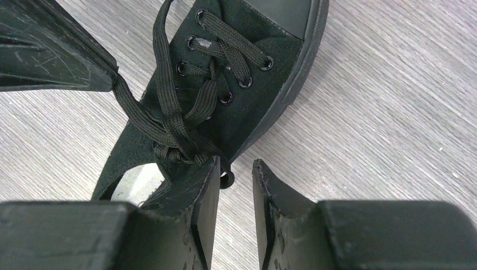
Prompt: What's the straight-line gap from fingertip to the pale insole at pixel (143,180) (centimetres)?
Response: 6.5

